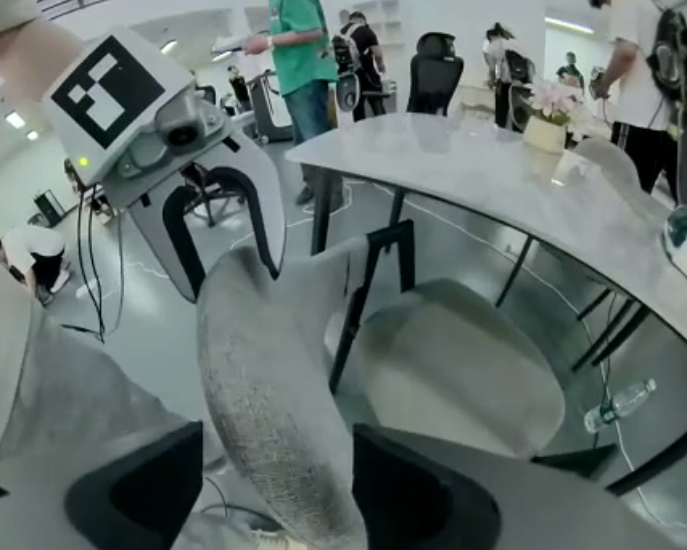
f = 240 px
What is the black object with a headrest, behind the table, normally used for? Sitting on
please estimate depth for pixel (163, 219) 14.3 centimetres
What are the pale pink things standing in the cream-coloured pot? Flowers
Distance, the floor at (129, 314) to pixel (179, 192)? 175.1 centimetres
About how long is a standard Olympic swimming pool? 50 metres
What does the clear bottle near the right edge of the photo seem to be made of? Clear plastic
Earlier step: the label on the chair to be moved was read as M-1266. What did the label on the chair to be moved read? M-1266
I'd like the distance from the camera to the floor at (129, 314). 123.8 centimetres
